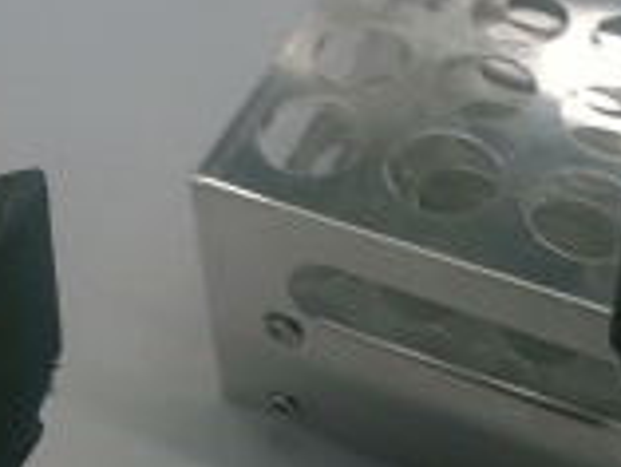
- more distant: the surface at (x=29, y=195) or the surface at (x=587, y=96): surface at (x=587, y=96)
- camera-to-surface at (x=433, y=314) distance (millimeters): 146
- the surface at (x=516, y=259) depth (millimeters): 134
- distant one of the surface at (x=504, y=96), the surface at (x=116, y=366): surface at (x=116, y=366)
